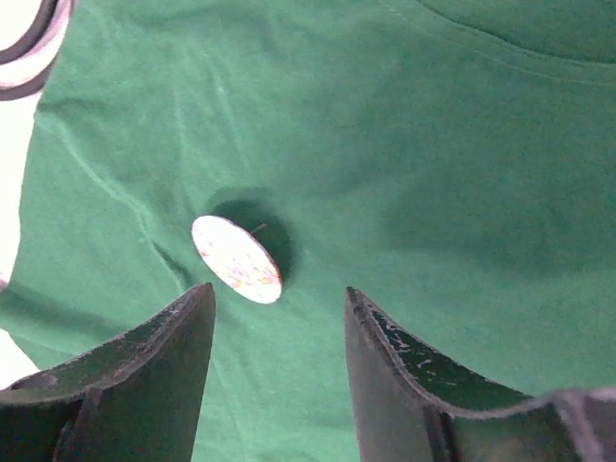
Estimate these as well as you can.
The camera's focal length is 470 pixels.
Query: Determine the axial distance between the fingertips and the brooch @ 236,260. Roughly is fine.
Result: Roughly 3 cm
Query: the green cloth @ 491,194 less than 5 cm from the end effector fingertips
Result: No
Query: how much left or right till im lined up with the brooch @ 236,260
Roughly is fine.
Result: 2 cm left
